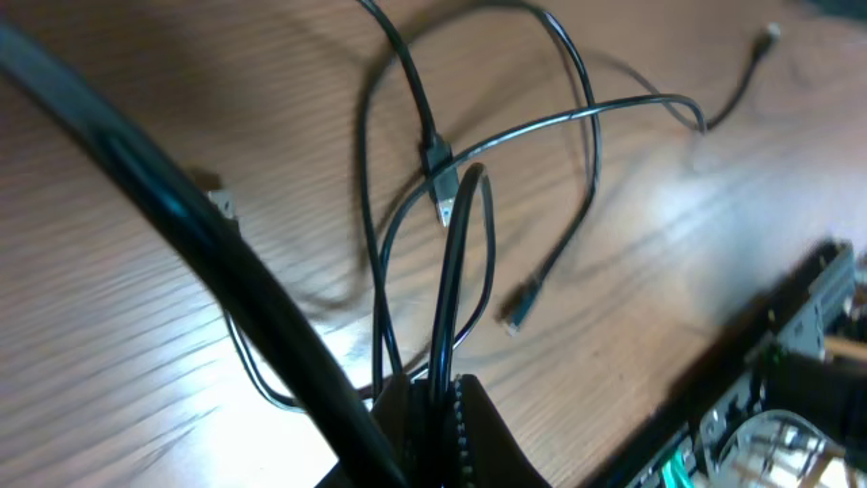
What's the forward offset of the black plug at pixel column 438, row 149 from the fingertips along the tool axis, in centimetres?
14.6 cm
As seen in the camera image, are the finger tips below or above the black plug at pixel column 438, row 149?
below
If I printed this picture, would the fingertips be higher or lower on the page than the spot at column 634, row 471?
higher
